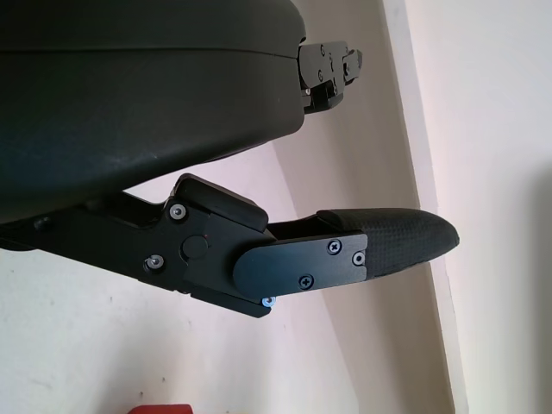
- Can you tell how far the spot at pixel (23, 366) is from the camera?
A: 16.6cm
B: 4.5cm
C: 8.7cm
- A
- Can you tell how far the spot at pixel (137, 261) is from the camera?
A: 4.7cm
B: 7.7cm
C: 20.7cm
D: 12.6cm
- B
- Can you tell how far the spot at pixel (111, 383) is from the camera?
A: 12.2cm
B: 21.3cm
- B
- Can you tell how far the spot at pixel (191, 222) is from the camera?
A: 15.3cm
B: 8.0cm
- B
- Can you tell how far the spot at pixel (117, 268) is from the camera?
A: 1.2cm
B: 7.6cm
C: 2.2cm
D: 4.1cm
- B
- Can you tell how far the spot at pixel (116, 253) is from the camera?
A: 7.5cm
B: 5.0cm
- A
- please estimate depth for the spot at pixel (30, 358)
A: 10.3cm
B: 16.9cm
- B
